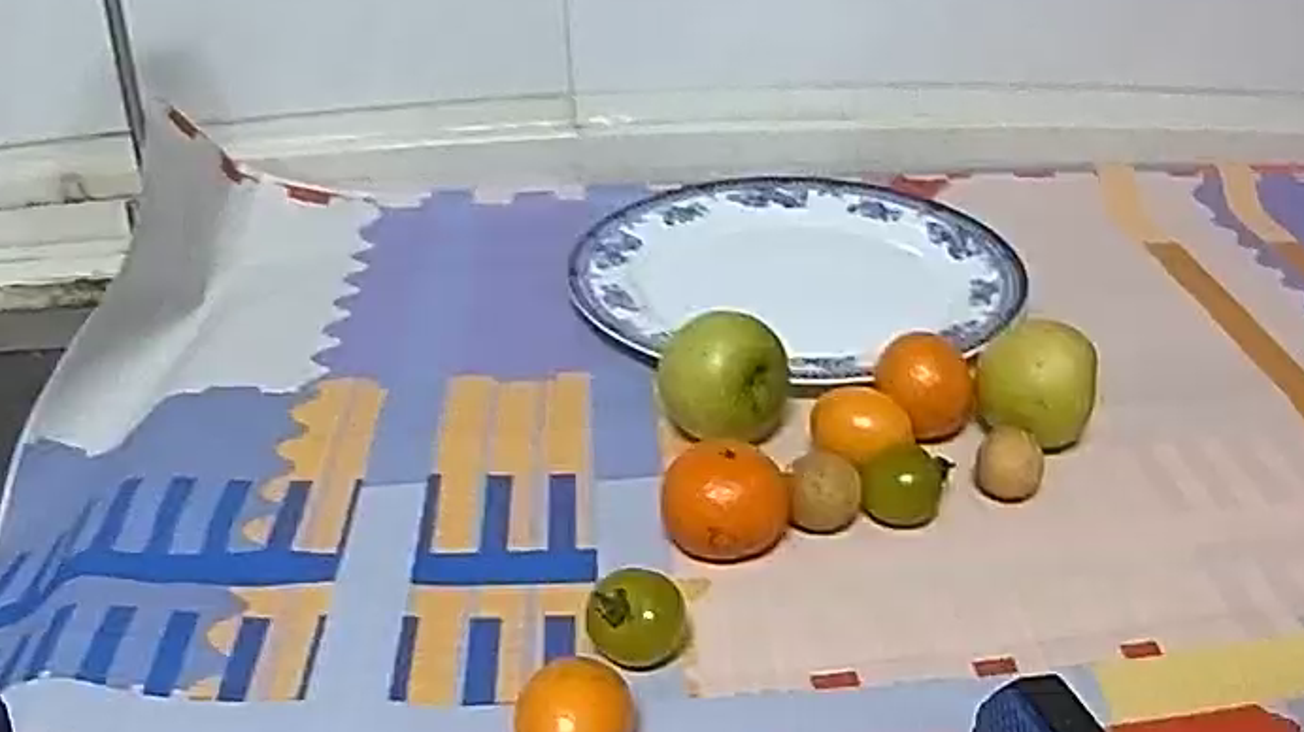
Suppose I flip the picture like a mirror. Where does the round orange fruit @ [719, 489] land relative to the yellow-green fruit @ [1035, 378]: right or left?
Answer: right
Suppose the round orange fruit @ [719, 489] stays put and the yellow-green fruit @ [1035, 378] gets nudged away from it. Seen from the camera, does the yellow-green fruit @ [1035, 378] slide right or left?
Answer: right
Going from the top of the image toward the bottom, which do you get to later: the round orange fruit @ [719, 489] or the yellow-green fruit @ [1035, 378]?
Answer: the round orange fruit
